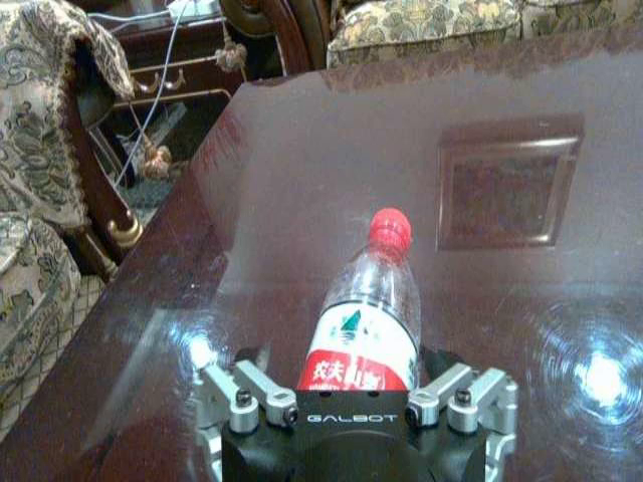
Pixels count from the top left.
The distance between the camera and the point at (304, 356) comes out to 26.8 cm.
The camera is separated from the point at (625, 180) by 32.5 cm.
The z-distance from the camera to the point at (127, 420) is 26.4 cm.
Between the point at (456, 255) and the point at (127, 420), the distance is 30.4 cm.
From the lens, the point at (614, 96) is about 41.7 cm away.
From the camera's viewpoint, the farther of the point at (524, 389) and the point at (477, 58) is the point at (477, 58).
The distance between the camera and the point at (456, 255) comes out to 30.5 cm.
